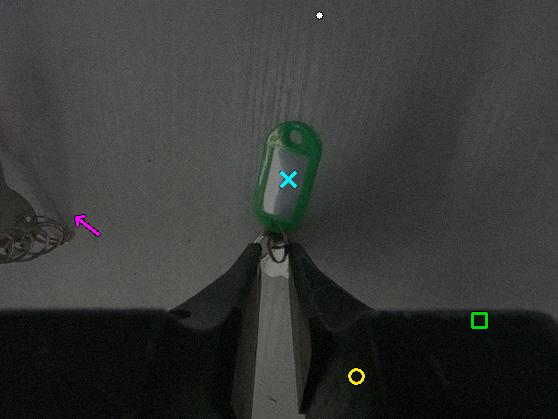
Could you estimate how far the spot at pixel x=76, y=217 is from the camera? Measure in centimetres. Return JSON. {"result_cm": 19.9}
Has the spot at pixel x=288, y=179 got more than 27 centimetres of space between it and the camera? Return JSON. {"result": false}
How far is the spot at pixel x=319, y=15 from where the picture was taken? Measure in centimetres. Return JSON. {"result_cm": 11.1}
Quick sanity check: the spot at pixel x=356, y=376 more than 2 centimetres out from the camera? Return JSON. {"result": true}
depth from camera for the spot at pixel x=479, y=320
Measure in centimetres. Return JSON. {"result_cm": 3.4}
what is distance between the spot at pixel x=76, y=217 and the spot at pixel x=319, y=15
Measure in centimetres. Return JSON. {"result_cm": 17.4}
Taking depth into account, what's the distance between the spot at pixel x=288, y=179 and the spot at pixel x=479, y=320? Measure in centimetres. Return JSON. {"result_cm": 10.9}
